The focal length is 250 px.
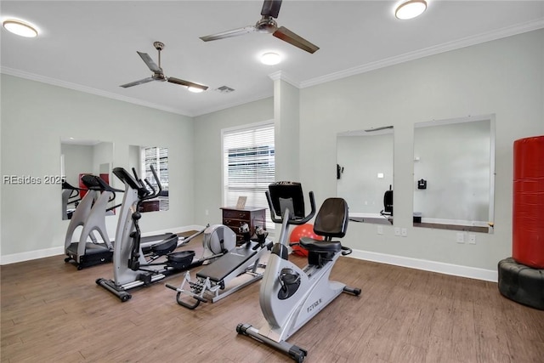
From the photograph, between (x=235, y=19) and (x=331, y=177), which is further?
(x=331, y=177)

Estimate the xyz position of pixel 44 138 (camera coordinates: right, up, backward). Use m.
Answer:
(-3.85, 0.72, -4.26)

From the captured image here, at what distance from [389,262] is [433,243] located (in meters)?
0.65

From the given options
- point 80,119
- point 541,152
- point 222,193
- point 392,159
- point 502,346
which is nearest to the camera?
point 502,346

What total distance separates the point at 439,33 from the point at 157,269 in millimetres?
4640

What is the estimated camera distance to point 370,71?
3967 millimetres

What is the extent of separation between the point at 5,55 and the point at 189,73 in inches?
95.7

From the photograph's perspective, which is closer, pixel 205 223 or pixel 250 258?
pixel 250 258

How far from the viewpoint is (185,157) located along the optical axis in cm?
645

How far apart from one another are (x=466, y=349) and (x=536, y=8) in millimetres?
3426

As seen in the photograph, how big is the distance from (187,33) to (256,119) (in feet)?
8.15

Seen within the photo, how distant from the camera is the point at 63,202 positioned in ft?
14.5

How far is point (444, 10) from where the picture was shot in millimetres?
2656

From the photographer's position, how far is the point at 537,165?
2.47 m

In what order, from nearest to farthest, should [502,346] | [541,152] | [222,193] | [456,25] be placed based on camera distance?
[502,346]
[541,152]
[456,25]
[222,193]

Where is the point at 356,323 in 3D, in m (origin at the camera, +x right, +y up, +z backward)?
(0.75, -1.26, -2.23)

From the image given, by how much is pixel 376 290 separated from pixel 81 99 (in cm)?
580

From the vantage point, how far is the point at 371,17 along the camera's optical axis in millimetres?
2781

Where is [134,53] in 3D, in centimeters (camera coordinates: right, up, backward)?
(-190, 178, -349)

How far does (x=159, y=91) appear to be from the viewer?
4.96 metres

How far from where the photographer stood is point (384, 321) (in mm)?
2258

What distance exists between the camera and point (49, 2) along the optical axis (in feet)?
8.21
